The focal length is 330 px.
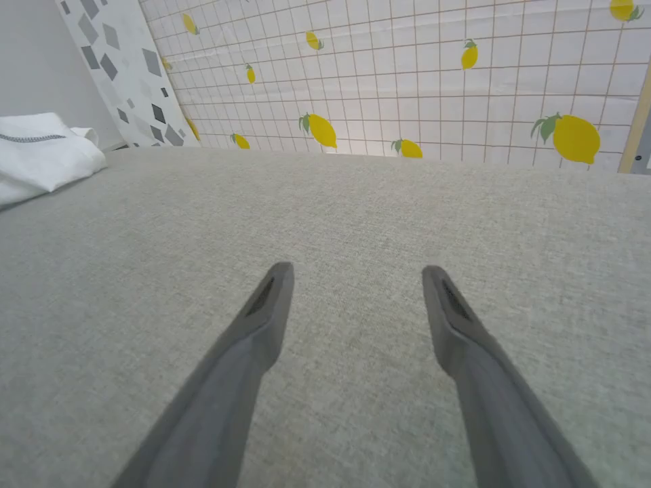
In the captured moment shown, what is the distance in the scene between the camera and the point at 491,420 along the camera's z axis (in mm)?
60

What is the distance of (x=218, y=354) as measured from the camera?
0.075 metres

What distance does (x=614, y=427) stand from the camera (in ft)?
0.270

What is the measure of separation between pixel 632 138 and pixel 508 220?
62.0 centimetres

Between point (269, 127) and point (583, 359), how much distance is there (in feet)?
3.451

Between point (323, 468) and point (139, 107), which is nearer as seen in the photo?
point (323, 468)

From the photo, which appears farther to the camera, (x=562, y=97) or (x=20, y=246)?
(x=562, y=97)

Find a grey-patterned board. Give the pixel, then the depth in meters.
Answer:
(123, 68), 1.258 meters

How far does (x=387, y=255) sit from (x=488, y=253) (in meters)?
0.046

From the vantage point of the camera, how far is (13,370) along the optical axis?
0.148 meters

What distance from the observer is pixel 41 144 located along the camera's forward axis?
358 mm

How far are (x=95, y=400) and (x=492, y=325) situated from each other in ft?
0.488

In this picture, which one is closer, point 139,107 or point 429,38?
point 429,38

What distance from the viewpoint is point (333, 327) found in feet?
0.432

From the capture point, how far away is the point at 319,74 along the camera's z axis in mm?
835

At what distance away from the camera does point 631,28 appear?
473 millimetres

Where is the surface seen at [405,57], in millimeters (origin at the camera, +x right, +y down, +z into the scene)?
(171, -398, 695)

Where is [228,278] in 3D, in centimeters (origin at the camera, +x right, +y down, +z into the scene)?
(-4.8, 1.7, 17.0)
